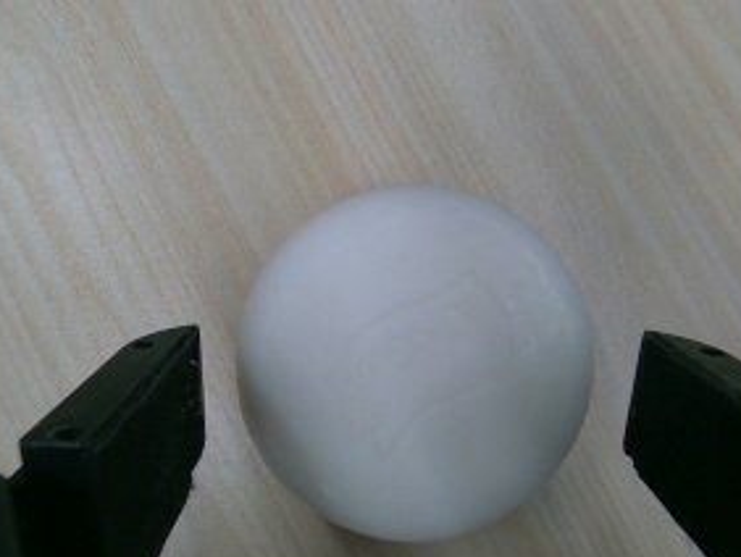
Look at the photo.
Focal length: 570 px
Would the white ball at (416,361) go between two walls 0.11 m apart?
yes
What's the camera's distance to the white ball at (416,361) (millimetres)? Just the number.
100
